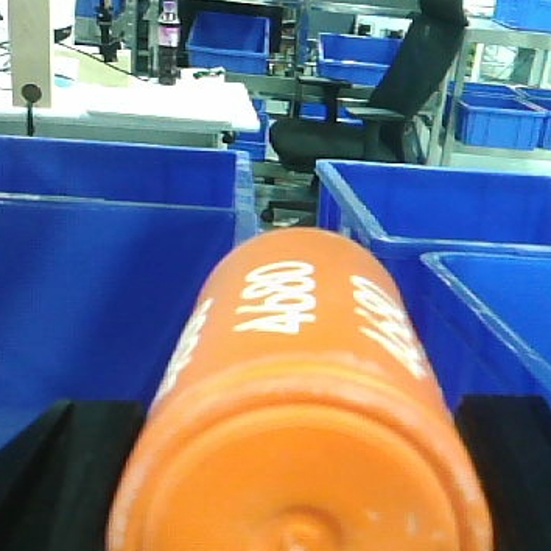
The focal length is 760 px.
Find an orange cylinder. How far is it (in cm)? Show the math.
Location: (301, 511)
Opposite edges: (140, 431), (458, 431)
Span in pixels = 458 − 140 = 318 px
True span ≈ 4.0 cm
Distance from the camera = focal length × true span / span in pixels = 760 × 4.0 / 318 = 9.6 cm
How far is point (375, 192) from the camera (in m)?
1.010
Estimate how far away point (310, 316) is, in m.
0.114
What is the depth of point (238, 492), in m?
0.092
